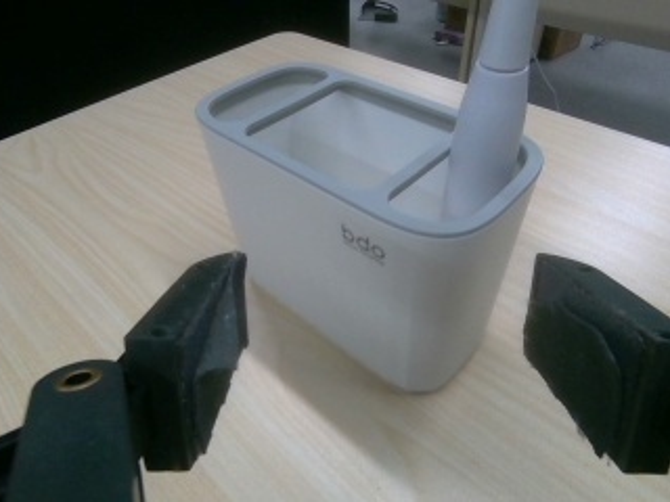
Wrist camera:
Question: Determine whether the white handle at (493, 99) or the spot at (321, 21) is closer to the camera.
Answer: The white handle at (493, 99)

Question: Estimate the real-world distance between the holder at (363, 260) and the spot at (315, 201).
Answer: 1.1 in

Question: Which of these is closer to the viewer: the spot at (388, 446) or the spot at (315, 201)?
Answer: The spot at (315, 201)

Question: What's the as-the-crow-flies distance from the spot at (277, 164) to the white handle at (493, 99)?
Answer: 3.2 in

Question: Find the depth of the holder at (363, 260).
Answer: 6.8 in

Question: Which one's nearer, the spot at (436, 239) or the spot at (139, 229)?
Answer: The spot at (436, 239)

